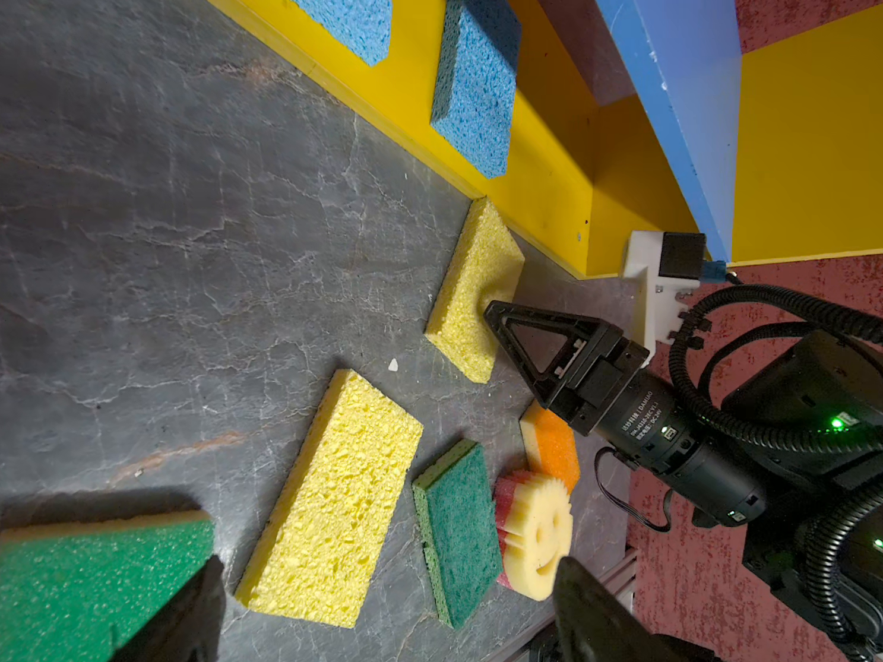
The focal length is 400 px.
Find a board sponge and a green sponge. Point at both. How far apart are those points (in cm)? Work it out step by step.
Board sponge: at (312, 562), depth ≈ 21.1 cm
Green sponge: at (455, 506), depth ≈ 29.4 cm
Offset in the image plane ≈ 8.9 cm
Depth offset = 29.4 - 21.1 = 8.3 cm
Straight-line distance = sqrt(offset in the image plane^2 + depth offset^2) = sqrt(8.9^2 + 8.3^2) = 12.2 cm
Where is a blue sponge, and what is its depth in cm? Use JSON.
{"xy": [474, 92], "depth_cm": 28.0}
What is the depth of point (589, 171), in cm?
47.1
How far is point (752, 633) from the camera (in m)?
0.601
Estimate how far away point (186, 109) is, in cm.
17.6
